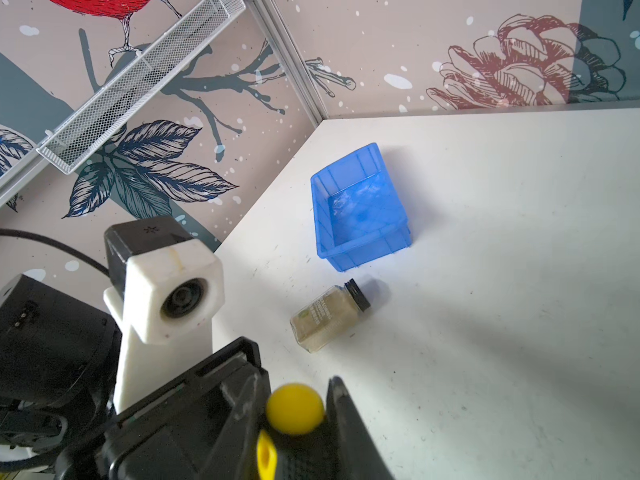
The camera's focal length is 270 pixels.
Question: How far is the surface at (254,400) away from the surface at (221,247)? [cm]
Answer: 62.2 cm.

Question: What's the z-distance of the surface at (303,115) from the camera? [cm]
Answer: 79.9 cm.

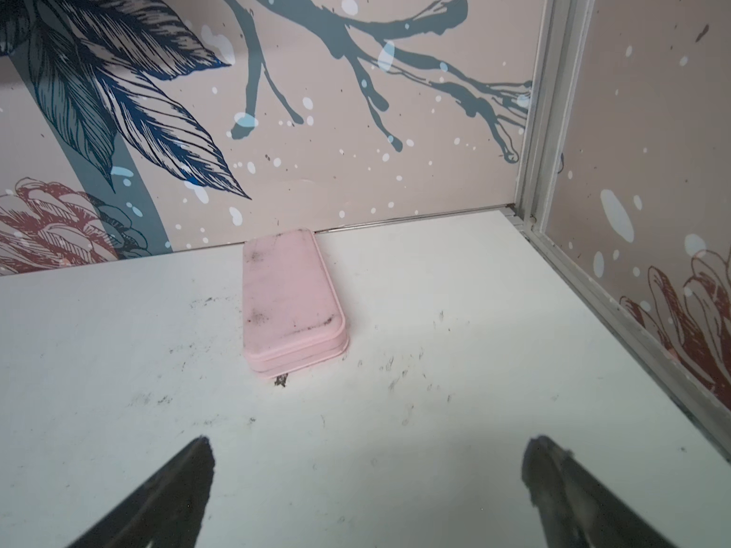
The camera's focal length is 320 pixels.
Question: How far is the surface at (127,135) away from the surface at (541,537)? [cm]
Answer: 58.1 cm.

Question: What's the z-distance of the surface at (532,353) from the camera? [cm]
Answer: 26.6 cm.

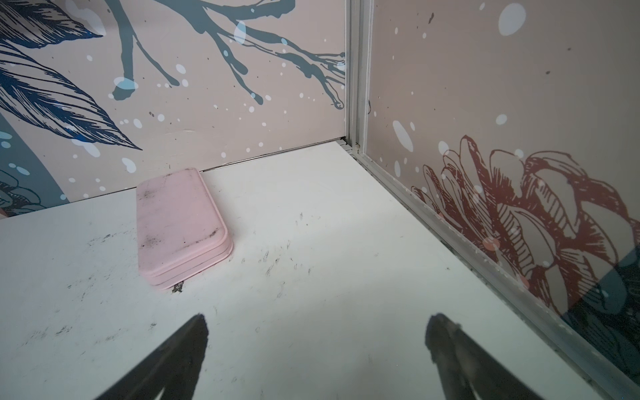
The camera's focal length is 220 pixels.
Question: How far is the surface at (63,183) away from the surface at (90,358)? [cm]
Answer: 36.0 cm.

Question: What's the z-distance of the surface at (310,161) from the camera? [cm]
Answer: 42.2 cm.

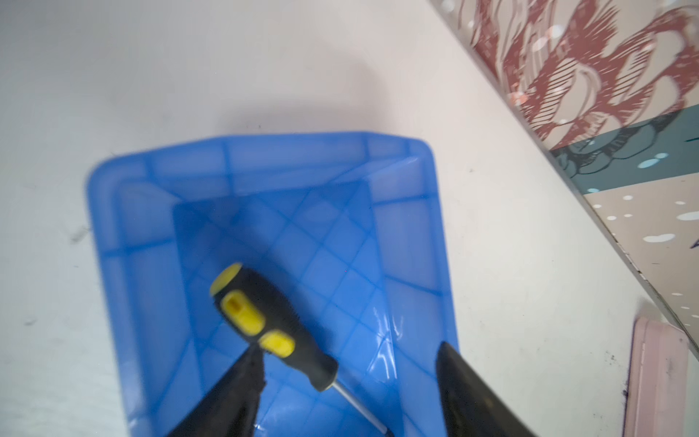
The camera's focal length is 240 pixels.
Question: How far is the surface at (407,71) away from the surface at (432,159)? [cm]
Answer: 10.7 cm.

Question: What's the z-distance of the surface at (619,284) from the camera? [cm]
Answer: 32.9 cm.

